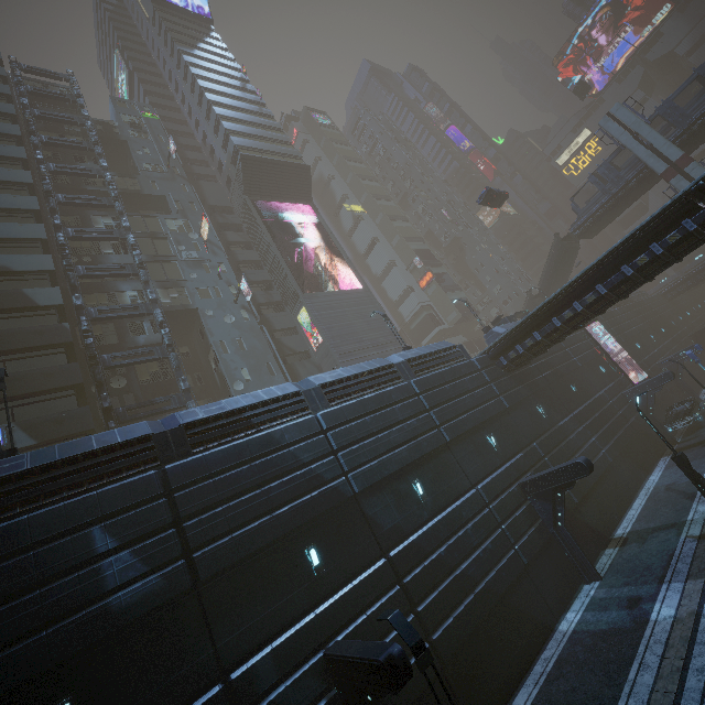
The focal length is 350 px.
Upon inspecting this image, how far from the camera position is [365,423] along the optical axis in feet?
51.9

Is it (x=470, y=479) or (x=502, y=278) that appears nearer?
(x=470, y=479)

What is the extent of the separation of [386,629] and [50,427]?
1914 cm

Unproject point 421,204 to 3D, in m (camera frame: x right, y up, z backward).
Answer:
(14.87, 32.00, -76.12)

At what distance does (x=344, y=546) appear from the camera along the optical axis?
41.4 ft

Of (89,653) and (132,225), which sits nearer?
(89,653)

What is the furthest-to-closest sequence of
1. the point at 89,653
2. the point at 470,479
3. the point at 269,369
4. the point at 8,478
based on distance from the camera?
the point at 269,369 > the point at 470,479 > the point at 8,478 > the point at 89,653

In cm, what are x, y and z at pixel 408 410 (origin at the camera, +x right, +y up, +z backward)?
(275, -286, -1741)

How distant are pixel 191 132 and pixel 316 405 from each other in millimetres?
49862

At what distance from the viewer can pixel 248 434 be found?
45.1ft

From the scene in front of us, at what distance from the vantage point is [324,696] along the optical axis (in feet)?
32.8

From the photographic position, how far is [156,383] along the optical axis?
1057 inches

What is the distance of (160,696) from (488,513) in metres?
13.2

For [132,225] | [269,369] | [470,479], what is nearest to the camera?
[470,479]

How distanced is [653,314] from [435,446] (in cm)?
4732

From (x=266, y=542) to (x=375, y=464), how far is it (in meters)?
5.29

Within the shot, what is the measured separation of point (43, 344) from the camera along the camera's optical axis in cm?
2072

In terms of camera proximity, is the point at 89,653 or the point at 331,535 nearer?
the point at 89,653

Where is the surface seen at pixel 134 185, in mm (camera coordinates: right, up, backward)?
(-22007, 16881, -35656)

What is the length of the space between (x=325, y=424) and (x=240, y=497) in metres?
4.34

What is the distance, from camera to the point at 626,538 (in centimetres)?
1809

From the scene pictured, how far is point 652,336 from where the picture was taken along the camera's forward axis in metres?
41.2

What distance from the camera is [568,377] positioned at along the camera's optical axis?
27.0m
